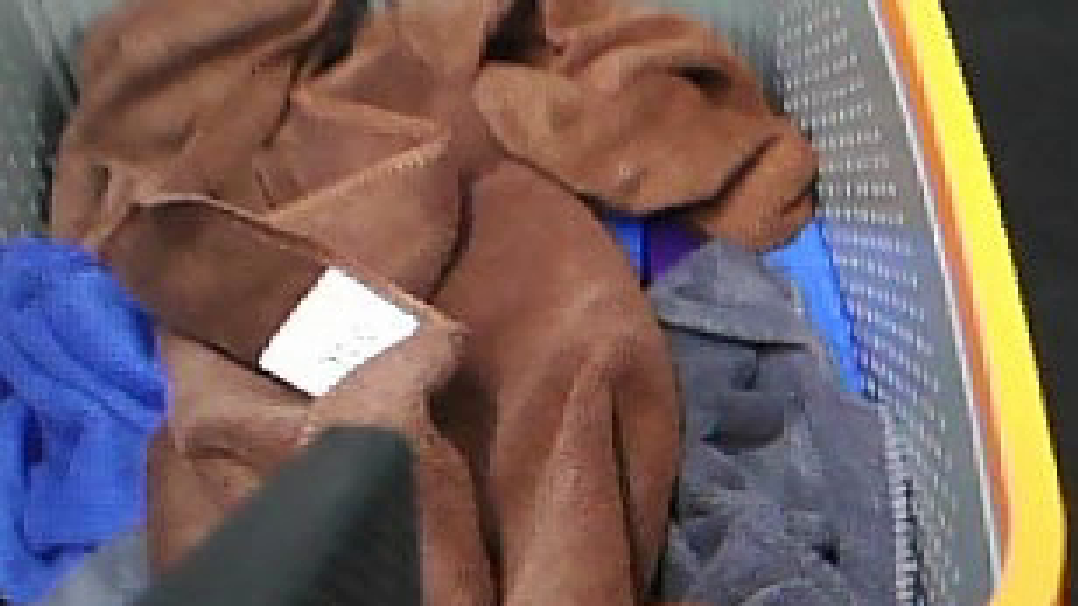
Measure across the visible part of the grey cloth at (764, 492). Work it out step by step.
Actual size ~ 5.4 cm
Opposite edges: (679, 501), (892, 480)
Apparent size = sqrt((892 - 679)**2 + (501 - 480)**2) = 214 px
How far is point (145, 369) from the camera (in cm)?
45.2
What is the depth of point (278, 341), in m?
0.41
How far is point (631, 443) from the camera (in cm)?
40.9
